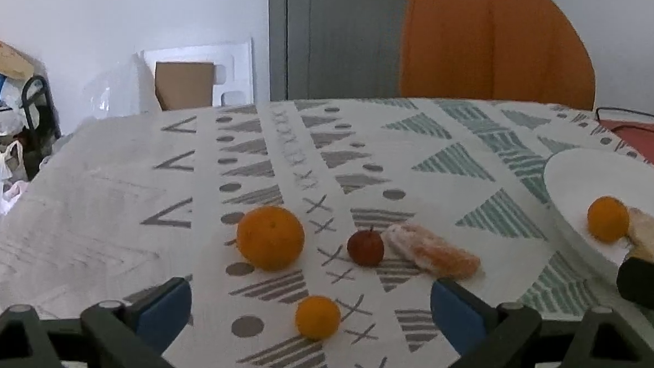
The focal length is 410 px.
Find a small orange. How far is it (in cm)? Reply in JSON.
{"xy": [317, 317], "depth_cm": 21.1}
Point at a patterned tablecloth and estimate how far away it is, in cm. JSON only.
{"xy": [107, 203], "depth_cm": 31.6}
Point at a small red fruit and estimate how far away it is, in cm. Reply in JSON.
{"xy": [366, 248], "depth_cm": 26.2}
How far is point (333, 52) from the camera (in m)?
1.65
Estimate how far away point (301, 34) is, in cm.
158.7
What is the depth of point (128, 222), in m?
0.29
